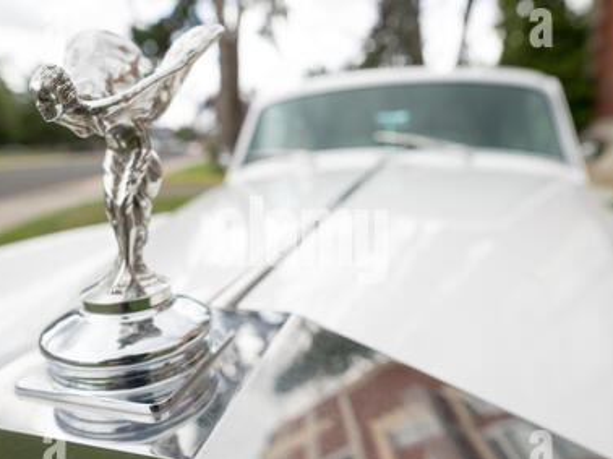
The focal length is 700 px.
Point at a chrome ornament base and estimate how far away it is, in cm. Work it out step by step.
Pixel: (132, 360)
Edge pixels: (18, 383), (231, 341)
Span in the image = sqrt((231 - 18)^2 + (383 - 341)^2) = 217 px
True span: about 7.1 cm
Depth = focal length * true span / span in the image = 700 * 7.1 / 217 = 22.9 cm
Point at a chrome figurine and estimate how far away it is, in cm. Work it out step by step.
Pixel: (130, 154)
Edge pixels: (114, 34), (127, 307)
Span in the image = sqrt((127 - 114)^2 + (307 - 34)^2) = 273 px
True span: about 9.3 cm
Depth = focal length * true span / span in the image = 700 * 9.3 / 273 = 23.8 cm
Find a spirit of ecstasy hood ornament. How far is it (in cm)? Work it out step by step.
Pixel: (130, 297)
Edge pixels: (114, 34), (133, 411)
Span in the image = sqrt((133 - 114)^2 + (411 - 34)^2) = 377 px
True span: about 12.7 cm
Depth = focal length * true span / span in the image = 700 * 12.7 / 377 = 23.6 cm
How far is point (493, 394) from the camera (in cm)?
24.8
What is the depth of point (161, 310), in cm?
24.2
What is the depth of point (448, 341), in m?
0.270
